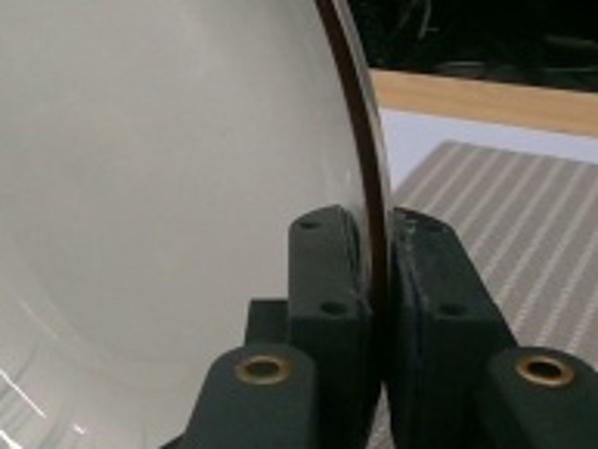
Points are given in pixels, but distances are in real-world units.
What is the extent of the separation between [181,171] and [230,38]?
0.114 ft

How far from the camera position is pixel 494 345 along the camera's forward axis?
2.96 inches

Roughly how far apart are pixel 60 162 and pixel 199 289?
0.171 ft

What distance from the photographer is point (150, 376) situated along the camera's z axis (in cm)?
16.9

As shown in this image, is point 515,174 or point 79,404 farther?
point 515,174

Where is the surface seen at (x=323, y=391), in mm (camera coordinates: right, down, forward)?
(3, 19, 76)

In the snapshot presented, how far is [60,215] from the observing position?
177mm

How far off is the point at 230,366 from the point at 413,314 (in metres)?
0.02

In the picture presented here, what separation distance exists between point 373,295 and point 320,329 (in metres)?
0.02

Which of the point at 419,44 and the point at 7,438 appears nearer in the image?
the point at 7,438

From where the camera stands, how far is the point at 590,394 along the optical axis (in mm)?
65

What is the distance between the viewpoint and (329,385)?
0.08 meters

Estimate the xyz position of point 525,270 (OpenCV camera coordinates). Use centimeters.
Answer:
(10.8, 2.2, 31.8)

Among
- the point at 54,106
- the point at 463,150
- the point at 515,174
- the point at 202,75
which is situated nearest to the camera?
the point at 202,75

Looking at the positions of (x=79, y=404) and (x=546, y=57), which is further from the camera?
(x=546, y=57)

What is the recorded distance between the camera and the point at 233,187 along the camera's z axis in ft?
0.45

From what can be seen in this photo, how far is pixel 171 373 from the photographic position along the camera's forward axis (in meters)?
0.17

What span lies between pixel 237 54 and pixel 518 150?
314 mm

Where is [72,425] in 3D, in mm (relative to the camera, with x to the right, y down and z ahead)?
(-61, 54, 180)

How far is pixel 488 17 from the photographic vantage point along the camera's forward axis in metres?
1.76

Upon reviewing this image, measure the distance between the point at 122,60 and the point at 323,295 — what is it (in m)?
0.09

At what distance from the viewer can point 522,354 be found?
7.1cm

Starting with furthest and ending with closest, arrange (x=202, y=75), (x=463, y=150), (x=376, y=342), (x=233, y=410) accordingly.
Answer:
(x=463, y=150) → (x=202, y=75) → (x=376, y=342) → (x=233, y=410)
